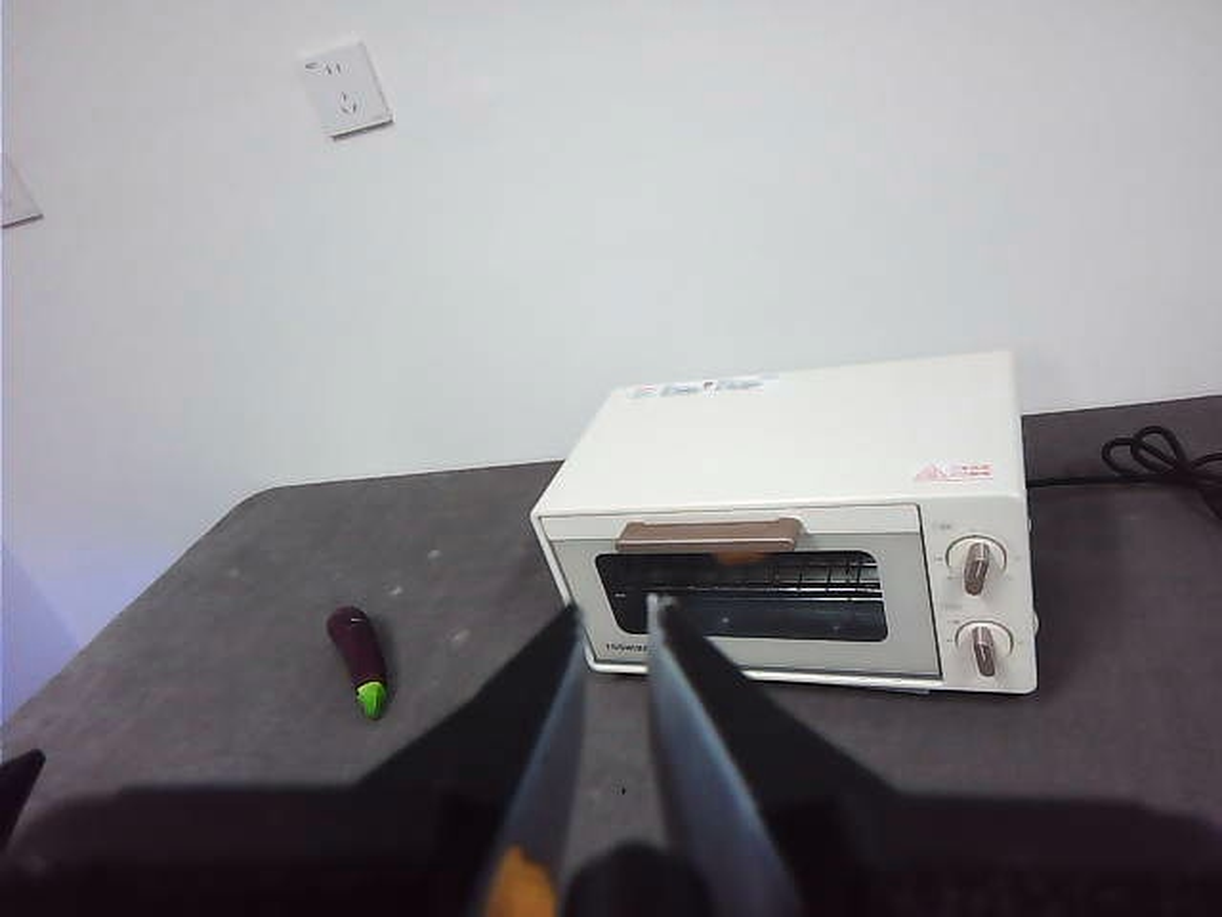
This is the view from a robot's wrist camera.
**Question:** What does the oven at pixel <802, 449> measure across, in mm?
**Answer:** about 357 mm

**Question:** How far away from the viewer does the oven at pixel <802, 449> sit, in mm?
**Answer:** about 653 mm

